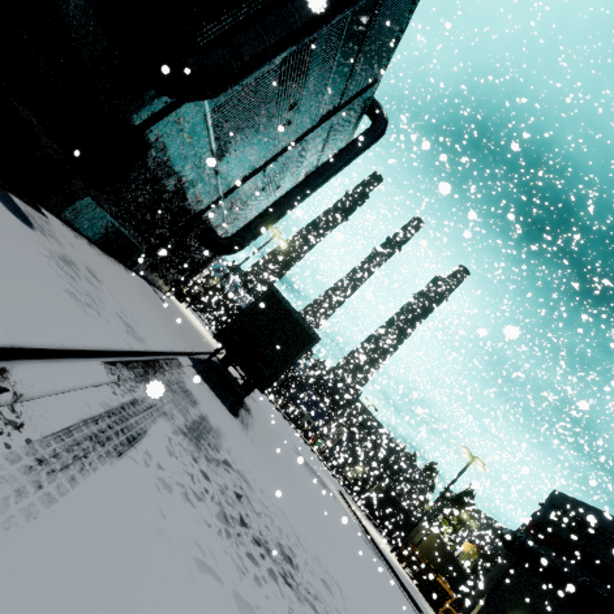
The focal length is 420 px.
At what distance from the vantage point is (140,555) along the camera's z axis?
3.64 m

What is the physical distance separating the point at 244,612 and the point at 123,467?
1950 mm

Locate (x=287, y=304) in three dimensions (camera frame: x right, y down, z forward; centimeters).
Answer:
(-75, -18, 1538)

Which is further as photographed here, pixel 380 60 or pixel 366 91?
pixel 366 91

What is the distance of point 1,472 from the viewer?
9.37ft

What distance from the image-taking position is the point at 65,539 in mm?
2974

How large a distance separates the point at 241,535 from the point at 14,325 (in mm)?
4383

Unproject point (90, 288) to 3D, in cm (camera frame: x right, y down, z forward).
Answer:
(-414, -39, 788)

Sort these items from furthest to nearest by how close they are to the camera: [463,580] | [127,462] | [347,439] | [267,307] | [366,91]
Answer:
1. [347,439]
2. [463,580]
3. [366,91]
4. [267,307]
5. [127,462]

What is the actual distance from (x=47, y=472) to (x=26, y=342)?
1.18 metres

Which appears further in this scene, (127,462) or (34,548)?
(127,462)

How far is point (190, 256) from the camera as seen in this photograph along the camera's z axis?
22669 mm

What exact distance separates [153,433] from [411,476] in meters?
68.5

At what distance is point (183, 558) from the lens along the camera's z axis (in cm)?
426

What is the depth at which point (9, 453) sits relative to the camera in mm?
3059

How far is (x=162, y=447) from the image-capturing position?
6.03 meters

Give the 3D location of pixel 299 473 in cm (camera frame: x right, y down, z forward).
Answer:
(-41, 752, 2012)

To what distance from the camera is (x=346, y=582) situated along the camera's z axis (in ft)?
35.8

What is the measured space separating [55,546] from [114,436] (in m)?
2.06

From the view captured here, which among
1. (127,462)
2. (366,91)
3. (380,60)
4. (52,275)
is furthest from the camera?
(366,91)

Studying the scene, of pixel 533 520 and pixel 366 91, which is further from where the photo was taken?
pixel 533 520

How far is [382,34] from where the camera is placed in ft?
51.9

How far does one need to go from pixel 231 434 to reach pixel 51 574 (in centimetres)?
928
